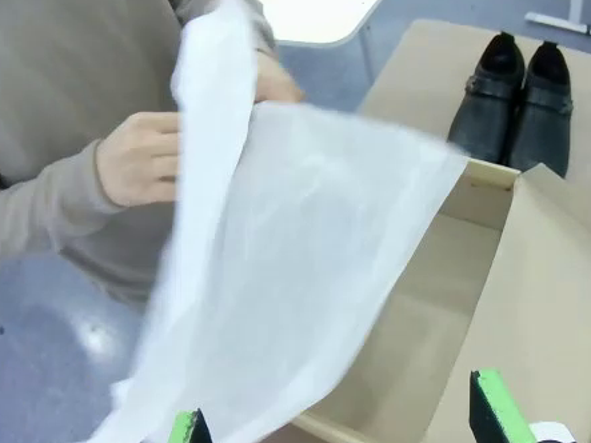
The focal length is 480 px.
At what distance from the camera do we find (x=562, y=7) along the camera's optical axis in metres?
2.027

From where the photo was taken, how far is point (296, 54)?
2.326 metres

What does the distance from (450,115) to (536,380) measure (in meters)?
0.440

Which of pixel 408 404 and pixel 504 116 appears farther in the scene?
pixel 504 116

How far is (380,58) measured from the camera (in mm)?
2112

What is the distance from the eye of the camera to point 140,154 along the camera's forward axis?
15.62 inches

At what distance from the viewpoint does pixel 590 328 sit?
0.457 metres

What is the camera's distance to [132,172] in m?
0.404

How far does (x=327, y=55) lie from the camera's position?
2263 mm

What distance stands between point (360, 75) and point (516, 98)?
1577 millimetres

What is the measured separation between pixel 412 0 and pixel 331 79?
0.688 metres

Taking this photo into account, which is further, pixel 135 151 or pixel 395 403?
pixel 395 403

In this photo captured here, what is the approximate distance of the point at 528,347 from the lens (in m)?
0.423

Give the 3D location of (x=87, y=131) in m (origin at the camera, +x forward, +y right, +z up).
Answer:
(0.518, -0.239, 0.105)

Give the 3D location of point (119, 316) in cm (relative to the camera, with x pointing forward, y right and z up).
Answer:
(183.7, -71.0, -37.8)

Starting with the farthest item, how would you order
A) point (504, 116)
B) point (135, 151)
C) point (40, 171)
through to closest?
1. point (504, 116)
2. point (40, 171)
3. point (135, 151)

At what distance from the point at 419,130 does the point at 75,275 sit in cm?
179.6

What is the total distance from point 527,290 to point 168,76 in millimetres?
498

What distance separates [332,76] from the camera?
2166 mm

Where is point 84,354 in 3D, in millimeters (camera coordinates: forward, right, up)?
(1779, -853, -527)

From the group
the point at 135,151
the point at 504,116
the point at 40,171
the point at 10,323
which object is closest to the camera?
the point at 135,151

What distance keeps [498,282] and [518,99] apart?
33.1 cm

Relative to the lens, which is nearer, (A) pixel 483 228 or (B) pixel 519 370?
(B) pixel 519 370
